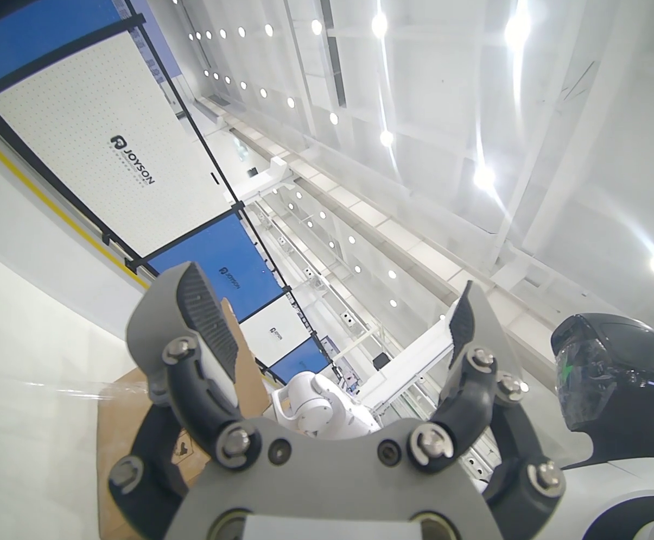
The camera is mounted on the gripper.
Which would the camera see as farther away: the box seen at x=121, y=417 or the surface at x=345, y=289?
the surface at x=345, y=289
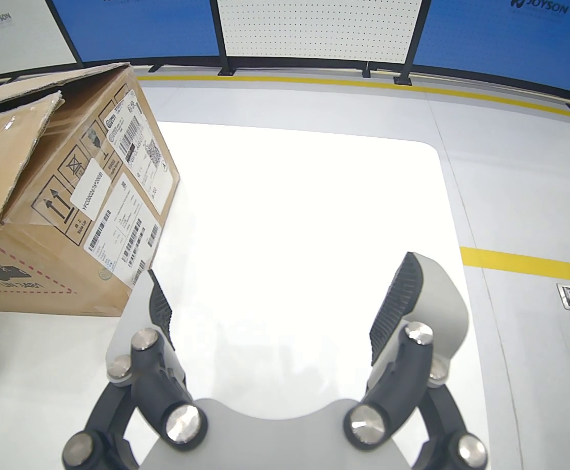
Which would the camera see as farther away: the box seen at x=54, y=196 or the surface at x=335, y=263?
the surface at x=335, y=263
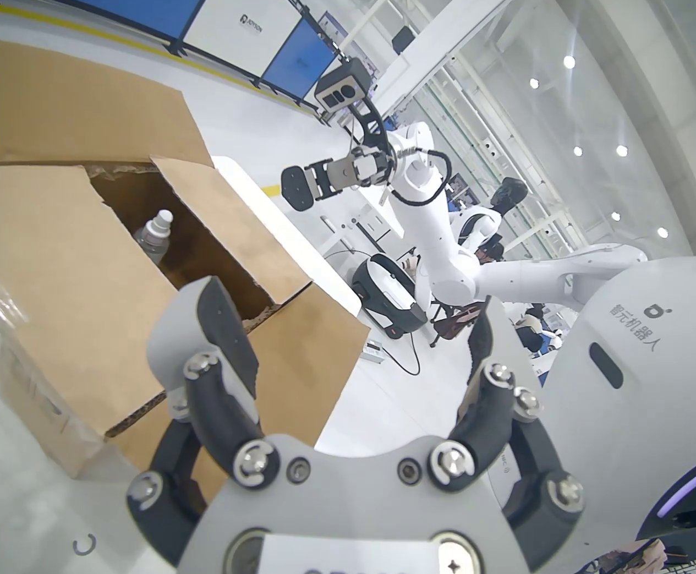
Which would the camera see as farther away: the surface at x=371, y=447 or the surface at x=210, y=540?
the surface at x=371, y=447
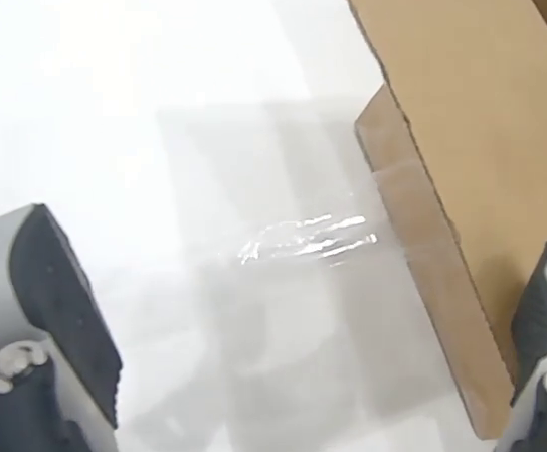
Which would the camera see as farther away: the brown corrugated cardboard box seen at x=447, y=91 or the surface at x=431, y=388?
the surface at x=431, y=388
